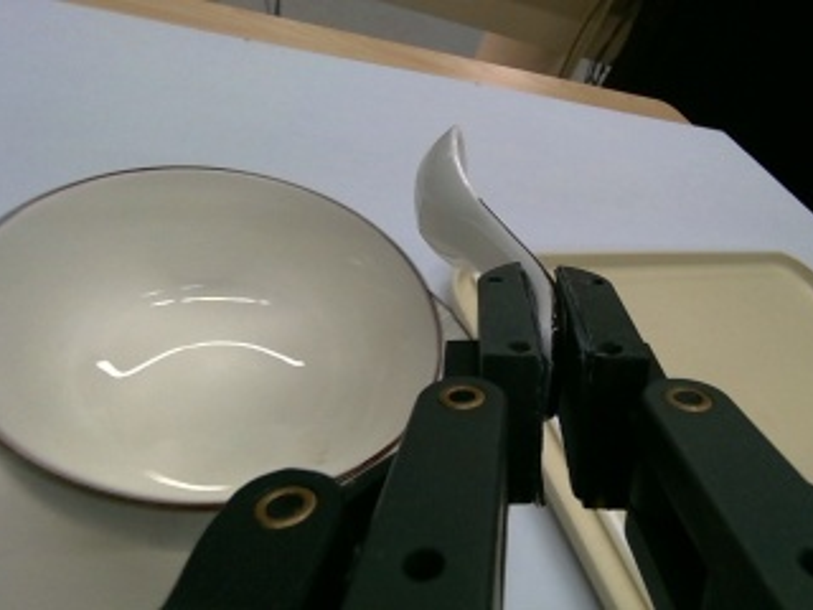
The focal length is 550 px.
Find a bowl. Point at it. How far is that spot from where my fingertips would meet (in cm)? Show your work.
Where the fingertips would meet: at (534, 314), depth ≈ 11.2 cm
Bowl: at (194, 329), depth ≈ 20.3 cm
Forward = object depth - fingertip depth = 20.3 - 11.2 = 9.1 cm
Right of the fingertips ≈ -11.7 cm
Down from the fingertips ≈ 0.7 cm
Total distance = √(forward² + right² + down²) = √(9.1² + (-11.7)² + 0.7²) = 14.8 cm
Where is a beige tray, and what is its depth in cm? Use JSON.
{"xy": [748, 326], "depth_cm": 39.7}
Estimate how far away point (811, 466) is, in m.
0.320
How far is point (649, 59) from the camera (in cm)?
146.9
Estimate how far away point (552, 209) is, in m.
0.402
